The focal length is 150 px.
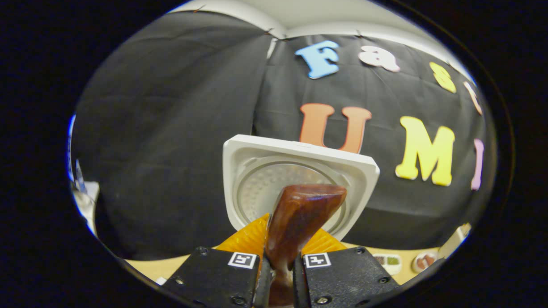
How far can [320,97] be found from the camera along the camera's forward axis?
596mm

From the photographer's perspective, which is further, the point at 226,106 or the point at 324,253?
the point at 226,106

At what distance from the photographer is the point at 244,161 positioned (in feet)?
0.601

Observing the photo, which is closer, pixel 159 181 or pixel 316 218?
pixel 316 218

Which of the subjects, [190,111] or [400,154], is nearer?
[400,154]

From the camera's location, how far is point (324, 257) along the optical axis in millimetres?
58

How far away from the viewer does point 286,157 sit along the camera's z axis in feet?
0.545

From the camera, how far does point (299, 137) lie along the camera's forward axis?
2.068 ft

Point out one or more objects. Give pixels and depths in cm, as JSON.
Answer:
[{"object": "upright rice cooker lid", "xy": [267, 183], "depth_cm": 18.1}]

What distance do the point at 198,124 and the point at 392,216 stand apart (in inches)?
41.18

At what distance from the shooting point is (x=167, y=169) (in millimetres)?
609

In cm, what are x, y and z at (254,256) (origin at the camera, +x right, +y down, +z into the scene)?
(-1.3, 6.8, 6.3)

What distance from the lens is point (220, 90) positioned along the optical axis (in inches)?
26.86

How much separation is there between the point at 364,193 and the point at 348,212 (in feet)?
0.140

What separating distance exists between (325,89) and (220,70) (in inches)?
24.44

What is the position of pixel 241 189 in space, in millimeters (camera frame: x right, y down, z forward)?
(-44, 55, 186)

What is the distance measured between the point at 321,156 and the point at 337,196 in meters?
0.095

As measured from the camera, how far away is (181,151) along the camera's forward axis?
662 mm
